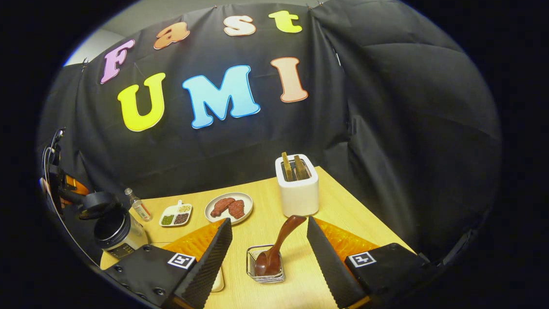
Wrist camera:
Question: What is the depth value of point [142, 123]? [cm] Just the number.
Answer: 60.5

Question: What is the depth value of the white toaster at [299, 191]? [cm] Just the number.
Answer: 44.0

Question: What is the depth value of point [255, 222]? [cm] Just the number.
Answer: 49.2

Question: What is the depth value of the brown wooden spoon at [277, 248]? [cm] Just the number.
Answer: 27.8

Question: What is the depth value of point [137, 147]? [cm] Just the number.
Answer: 62.3

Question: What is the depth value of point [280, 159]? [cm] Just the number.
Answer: 59.6

